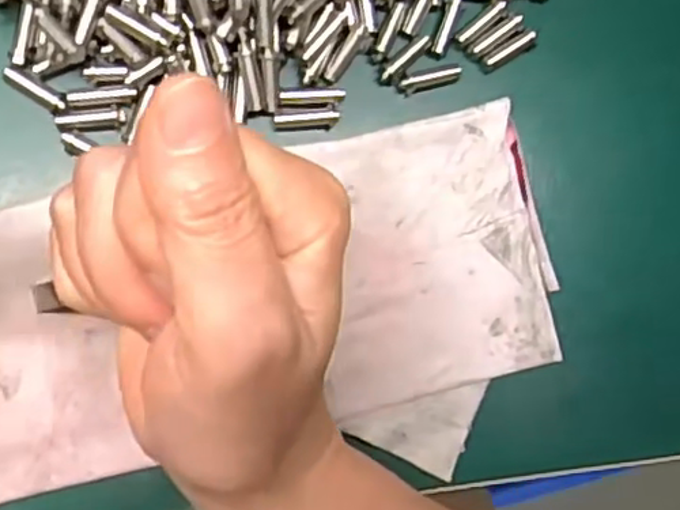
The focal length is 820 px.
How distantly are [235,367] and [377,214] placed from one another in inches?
4.75

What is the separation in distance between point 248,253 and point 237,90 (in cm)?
11.7

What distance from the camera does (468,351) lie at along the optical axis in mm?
268

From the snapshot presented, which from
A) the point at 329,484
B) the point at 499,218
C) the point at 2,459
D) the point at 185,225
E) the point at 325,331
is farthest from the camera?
the point at 499,218

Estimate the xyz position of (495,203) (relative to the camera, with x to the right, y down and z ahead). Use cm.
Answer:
(5.1, -1.7, 27.1)

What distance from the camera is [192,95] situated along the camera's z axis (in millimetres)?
149

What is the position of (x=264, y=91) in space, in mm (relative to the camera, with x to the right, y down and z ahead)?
(-24, -52, 257)

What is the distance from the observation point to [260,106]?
0.846 ft

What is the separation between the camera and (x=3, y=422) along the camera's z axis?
243 mm

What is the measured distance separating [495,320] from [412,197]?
0.159 feet

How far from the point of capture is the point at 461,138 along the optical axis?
0.884 feet

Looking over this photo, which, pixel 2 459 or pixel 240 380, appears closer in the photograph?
pixel 240 380

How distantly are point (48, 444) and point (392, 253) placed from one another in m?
0.120

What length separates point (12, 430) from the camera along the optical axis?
0.244 meters

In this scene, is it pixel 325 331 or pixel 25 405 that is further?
pixel 25 405

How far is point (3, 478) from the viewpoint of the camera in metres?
0.242

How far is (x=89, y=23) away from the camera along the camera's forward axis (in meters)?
0.246

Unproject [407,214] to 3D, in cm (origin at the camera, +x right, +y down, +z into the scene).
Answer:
(2.2, -1.3, 26.7)

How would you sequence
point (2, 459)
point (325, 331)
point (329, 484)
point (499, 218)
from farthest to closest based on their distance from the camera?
point (499, 218), point (2, 459), point (329, 484), point (325, 331)

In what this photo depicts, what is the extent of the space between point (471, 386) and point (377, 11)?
127 mm

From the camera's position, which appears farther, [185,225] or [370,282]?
[370,282]

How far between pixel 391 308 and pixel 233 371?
0.379 feet

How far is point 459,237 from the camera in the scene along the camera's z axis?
26.9 cm
